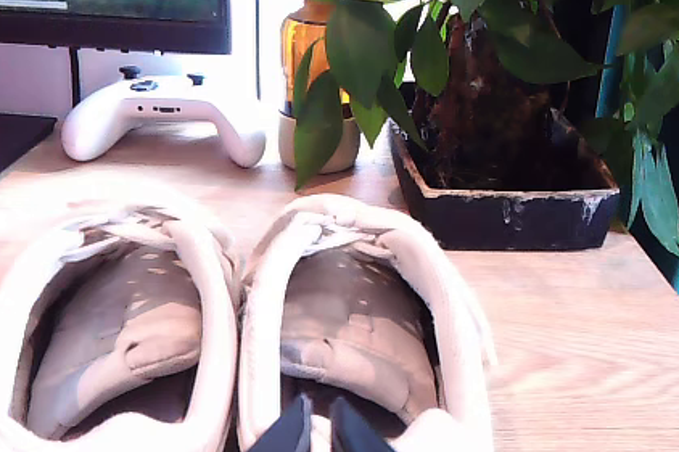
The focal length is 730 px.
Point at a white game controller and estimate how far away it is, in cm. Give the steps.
Position in the image: (134, 102)
Edges: (68, 115), (266, 123)
Size in pixels = sqrt((266 - 68)**2 + (123 - 115)**2) = 198 px
True size ~ 15.0 cm
Distance from the camera = focal length * true size / size in pixels = 730 * 15.0 / 198 = 55.3 cm
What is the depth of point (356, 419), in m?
0.119
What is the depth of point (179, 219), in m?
0.269
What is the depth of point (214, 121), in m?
0.560
